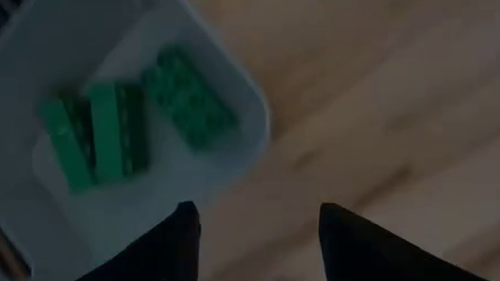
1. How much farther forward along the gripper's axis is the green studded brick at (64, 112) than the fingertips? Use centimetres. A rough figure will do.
Estimated 14 cm.
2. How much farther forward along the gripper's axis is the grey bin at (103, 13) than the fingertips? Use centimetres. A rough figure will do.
Estimated 14 cm.
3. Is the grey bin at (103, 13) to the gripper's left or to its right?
I'd say left.
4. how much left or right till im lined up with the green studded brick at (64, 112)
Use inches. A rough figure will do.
About 5 in to the left.
